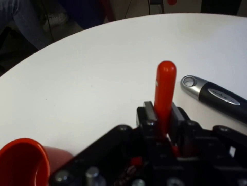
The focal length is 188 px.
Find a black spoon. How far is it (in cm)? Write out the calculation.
Pixel: (236, 108)
Endpoints: (231, 116), (240, 97)
Apparent size = sqrt((240 - 231)**2 + (116 - 97)**2) = 21 px
Physical size ~ 2.6 cm
Depth = focal length * physical size / apparent size = 188 * 2.6 / 21 = 23.3 cm
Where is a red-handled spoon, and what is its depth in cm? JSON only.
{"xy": [165, 80], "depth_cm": 13.8}
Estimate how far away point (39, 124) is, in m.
0.334
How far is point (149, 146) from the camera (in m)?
0.098
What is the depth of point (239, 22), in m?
0.286
